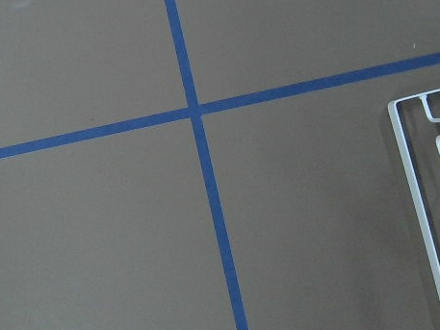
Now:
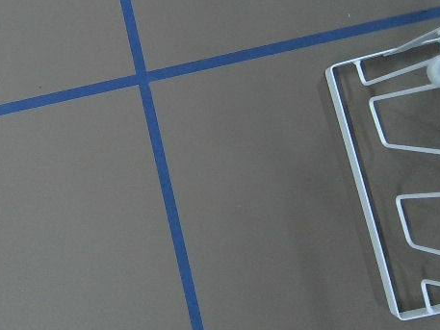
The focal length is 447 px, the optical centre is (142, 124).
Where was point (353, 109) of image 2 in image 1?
[418, 146]
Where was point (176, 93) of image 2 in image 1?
[229, 127]
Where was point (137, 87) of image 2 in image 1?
[189, 119]
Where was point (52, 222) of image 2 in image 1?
[105, 253]
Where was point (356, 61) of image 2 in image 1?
[422, 95]
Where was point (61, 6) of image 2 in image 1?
[112, 38]
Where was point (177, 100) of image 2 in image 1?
[230, 134]
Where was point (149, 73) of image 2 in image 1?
[201, 106]
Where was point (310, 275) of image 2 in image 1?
[368, 316]
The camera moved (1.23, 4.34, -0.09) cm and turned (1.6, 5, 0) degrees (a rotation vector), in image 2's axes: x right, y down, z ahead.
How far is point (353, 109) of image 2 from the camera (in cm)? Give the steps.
Same point in image 1: (418, 146)
Lens distortion: small
With the camera's turn undone = (418, 146) rotated by (-1.6, -5, 0) degrees = (367, 157)
Shift in y = 157 - 109 = 48 px
Pixels from centre = 157 - 124 = 33 px
Depth = (focal length * move down - pixels from centre * move ahead) / shift = (447 * 4.34 - 33 * (-0.09)) / 48 = (1939.98 - (-2.97)) / 48 = 1942.95 / 48 = 40.5 cm
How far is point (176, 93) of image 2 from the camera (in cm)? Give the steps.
Same point in image 1: (229, 127)
Lens distortion: small
With the camera's turn undone = (229, 127) rotated by (-1.6, -5, 0) degrees = (189, 139)
Shift in y = 139 - 93 = 46 px
Pixels from centre = 139 - 124 = 15 px
Depth = (focal length * move down - pixels from centre * move ahead) / shift = (447 * 4.34 - 15 * (-0.09)) / 46 = (1939.98 - (-1.35)) / 46 = 1941.33 / 46 = 42.2 cm
